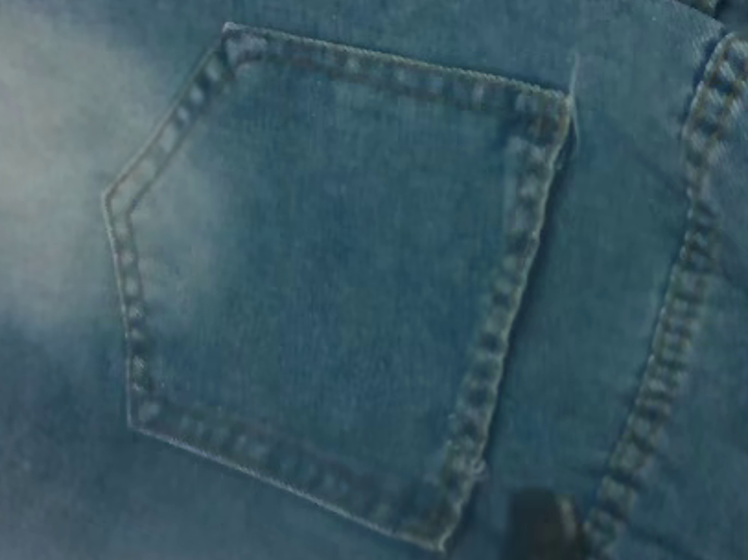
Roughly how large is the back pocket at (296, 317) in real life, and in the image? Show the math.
Real size ≈ 12.2 cm
Edges: (255, 476), (365, 50)
Apparent size = sqrt((365 - 255)^2 + (476 - 50)^2) = 440 px
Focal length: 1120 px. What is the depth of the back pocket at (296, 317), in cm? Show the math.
Distance from the camera = focal length * real size / apparent size = 1120 * 12.2 / 440 = 31.1 cm
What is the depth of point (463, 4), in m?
0.31
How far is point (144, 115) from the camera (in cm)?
35.4
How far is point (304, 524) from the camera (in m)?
0.28
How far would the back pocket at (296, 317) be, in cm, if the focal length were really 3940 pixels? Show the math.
Distance from the camera = focal length * real size / apparent size = 3940 * 12.2 / 440 = 109.2 cm
